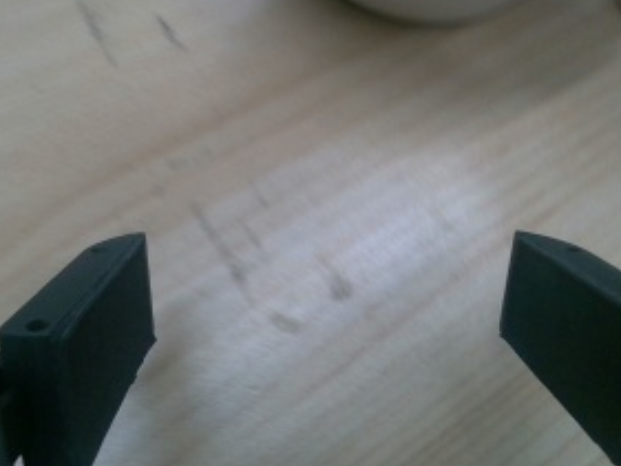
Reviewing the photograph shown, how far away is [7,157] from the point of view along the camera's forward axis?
128 mm

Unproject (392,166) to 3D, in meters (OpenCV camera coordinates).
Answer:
(0.023, -0.019, 0.137)

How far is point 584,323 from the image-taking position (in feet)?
0.26

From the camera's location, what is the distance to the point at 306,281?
0.12m

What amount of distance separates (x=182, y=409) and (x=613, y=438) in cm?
8.0

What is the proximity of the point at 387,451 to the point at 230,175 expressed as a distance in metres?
0.08

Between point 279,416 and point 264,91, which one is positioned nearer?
point 279,416

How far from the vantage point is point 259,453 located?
0.10 meters

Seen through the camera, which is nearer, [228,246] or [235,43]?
[228,246]

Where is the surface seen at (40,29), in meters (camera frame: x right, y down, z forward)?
(-0.087, -0.066, 0.148)

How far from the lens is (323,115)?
0.467 ft

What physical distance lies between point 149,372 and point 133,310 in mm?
32

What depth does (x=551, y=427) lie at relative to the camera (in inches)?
4.36

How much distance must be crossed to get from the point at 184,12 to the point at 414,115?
0.08m

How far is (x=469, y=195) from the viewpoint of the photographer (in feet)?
0.44

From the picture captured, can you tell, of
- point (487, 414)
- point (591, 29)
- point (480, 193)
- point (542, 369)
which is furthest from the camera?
point (591, 29)

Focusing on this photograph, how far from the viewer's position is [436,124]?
0.472 ft

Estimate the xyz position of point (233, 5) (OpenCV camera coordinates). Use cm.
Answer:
(-2.6, -7.6, 15.9)

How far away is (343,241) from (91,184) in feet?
0.23

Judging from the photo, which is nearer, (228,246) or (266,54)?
(228,246)

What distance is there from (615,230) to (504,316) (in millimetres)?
45

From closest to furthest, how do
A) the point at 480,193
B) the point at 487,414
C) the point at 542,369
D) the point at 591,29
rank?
1. the point at 542,369
2. the point at 487,414
3. the point at 480,193
4. the point at 591,29

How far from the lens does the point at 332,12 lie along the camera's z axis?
0.527 feet
